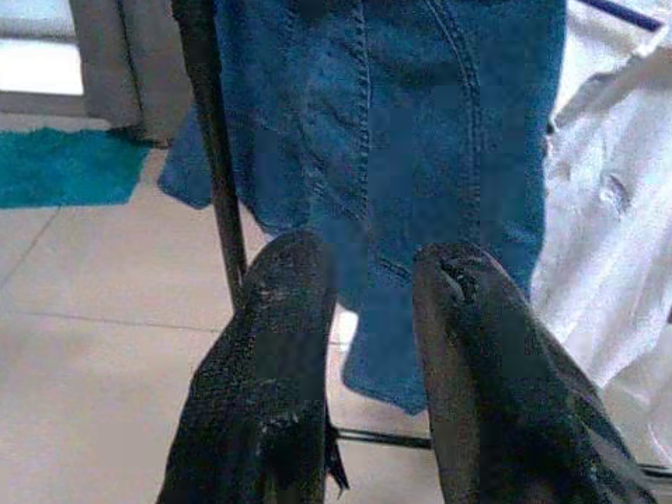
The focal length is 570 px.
Compare the depth of point column 254, row 278 and point column 337, row 104; which is closer to the camera?
(a) point column 254, row 278 (b) point column 337, row 104
a
Report the point-to-point distance between point column 254, row 278 and point column 337, row 104.
(a) 12 inches (b) 8 inches (c) 6 inches
a
How far away from the viewer does the skirt at column 406, row 96 sit?
(a) 13 inches (b) 22 inches
a
Distance of point column 341, row 10 from the lens?
(a) 35 inches (b) 13 inches (c) 58 inches (d) 22 inches
b
